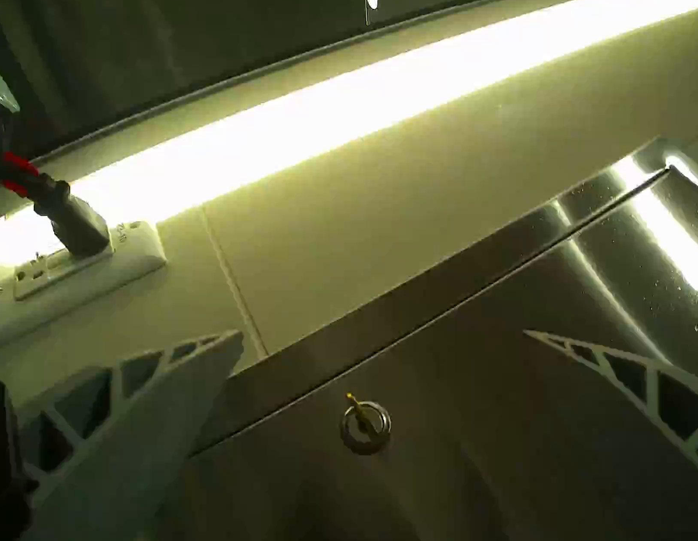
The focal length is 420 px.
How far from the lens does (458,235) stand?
24.1cm

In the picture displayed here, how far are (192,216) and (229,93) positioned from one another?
84 mm

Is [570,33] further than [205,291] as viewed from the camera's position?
Yes

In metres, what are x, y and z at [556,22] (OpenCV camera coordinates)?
(0.204, -0.243, 0.360)

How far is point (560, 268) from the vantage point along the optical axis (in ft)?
0.71

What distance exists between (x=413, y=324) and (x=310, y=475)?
82 mm

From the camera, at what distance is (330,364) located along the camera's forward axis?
0.20 meters

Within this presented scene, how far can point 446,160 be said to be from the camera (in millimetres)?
280

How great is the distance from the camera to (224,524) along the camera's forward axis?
17.3 centimetres

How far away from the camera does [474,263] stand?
0.23 meters

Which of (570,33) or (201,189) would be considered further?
(570,33)

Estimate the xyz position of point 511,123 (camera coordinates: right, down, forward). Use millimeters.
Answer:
(122, -110, 296)

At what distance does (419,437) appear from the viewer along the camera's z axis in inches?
7.20

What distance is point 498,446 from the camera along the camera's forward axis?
0.582 feet

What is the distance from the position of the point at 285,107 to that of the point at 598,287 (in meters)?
0.25

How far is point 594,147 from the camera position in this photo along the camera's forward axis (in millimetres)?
273

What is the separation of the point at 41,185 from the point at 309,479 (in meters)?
0.20

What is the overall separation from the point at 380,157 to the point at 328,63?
7.8 cm

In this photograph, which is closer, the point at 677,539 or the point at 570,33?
the point at 677,539

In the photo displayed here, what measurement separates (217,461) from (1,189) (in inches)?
8.13

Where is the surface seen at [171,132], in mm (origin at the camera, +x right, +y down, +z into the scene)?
(-117, -88, 265)

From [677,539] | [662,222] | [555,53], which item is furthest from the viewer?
[555,53]

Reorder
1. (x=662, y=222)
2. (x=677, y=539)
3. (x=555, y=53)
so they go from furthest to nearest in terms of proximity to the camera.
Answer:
(x=555, y=53)
(x=662, y=222)
(x=677, y=539)
